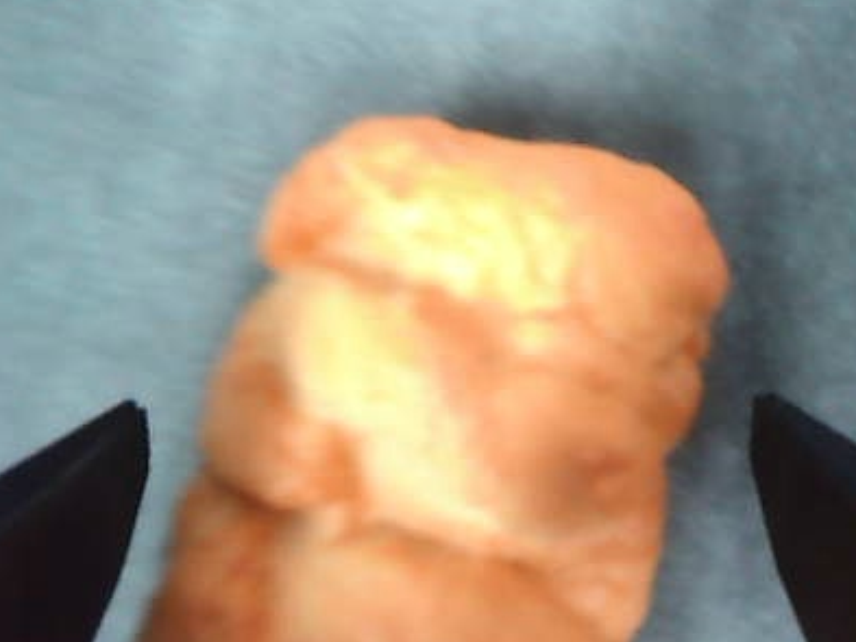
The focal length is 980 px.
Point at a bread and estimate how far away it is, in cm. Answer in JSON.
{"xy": [454, 440], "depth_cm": 9.9}
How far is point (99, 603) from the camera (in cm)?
10.9
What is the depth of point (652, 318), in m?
0.106
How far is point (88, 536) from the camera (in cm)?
10.5
